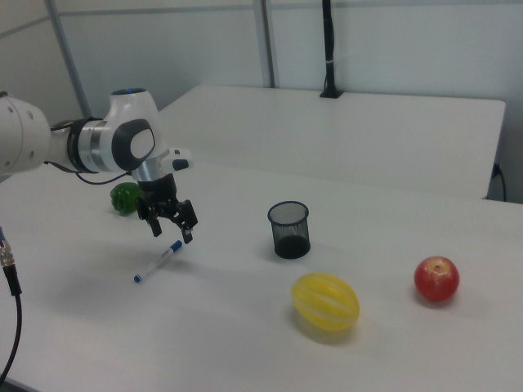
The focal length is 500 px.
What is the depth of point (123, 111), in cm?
91.6
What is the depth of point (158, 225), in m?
1.144
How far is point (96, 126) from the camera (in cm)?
90.1
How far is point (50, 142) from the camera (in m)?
0.721
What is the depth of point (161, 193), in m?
1.032
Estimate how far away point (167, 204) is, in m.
1.058
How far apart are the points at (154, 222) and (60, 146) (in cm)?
29.9
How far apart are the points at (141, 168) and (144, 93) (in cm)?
14.9
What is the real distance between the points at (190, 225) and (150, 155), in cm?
17.5
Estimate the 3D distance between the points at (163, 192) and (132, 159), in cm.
14.6
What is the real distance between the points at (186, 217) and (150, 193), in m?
0.089
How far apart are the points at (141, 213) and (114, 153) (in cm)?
26.8
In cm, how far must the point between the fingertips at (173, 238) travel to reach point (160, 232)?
4.4
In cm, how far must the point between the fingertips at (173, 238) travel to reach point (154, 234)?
4.8
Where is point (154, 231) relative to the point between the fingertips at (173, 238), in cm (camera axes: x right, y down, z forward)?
-4.6, -1.4, 0.8
